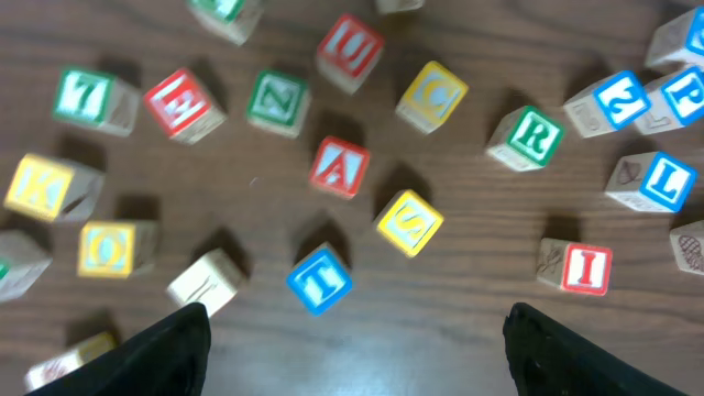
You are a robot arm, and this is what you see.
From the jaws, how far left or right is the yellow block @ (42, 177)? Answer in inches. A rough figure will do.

7 left

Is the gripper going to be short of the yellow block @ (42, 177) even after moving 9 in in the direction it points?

No

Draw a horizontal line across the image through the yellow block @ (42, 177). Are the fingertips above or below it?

Below

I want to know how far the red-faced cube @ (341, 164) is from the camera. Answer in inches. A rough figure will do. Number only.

8

